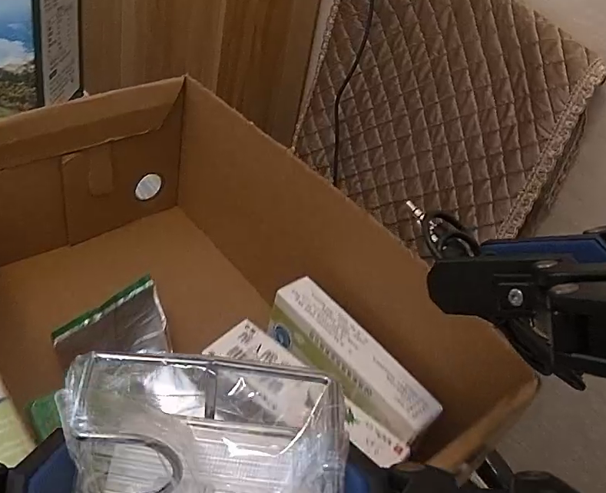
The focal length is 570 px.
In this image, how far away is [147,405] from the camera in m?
0.133

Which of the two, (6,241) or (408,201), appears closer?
(6,241)

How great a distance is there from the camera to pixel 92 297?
41.0 centimetres

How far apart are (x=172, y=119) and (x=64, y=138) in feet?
0.304

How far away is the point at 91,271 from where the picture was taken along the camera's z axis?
429mm

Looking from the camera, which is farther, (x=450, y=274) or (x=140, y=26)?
(x=140, y=26)

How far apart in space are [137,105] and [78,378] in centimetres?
31.3

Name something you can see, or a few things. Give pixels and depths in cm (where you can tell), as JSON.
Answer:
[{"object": "plastic-wrapped wire rack", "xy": [208, 435]}, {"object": "open cardboard box", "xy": [365, 212]}, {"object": "foil pouch", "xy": [120, 320], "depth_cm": 34.5}]

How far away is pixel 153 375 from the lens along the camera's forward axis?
140 mm

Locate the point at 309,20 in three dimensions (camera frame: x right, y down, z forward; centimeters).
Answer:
(2.3, -39.6, 95.3)

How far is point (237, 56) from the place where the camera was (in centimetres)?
89.5

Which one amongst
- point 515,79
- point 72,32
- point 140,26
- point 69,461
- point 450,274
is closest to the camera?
point 69,461

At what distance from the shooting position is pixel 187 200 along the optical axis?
49.1cm

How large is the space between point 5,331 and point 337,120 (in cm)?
64.6

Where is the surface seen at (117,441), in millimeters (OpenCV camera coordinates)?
(-43, 46, 125)

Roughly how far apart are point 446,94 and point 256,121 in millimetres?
385

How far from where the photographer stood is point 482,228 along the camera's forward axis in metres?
0.746

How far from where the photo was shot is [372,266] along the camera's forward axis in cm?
33.6
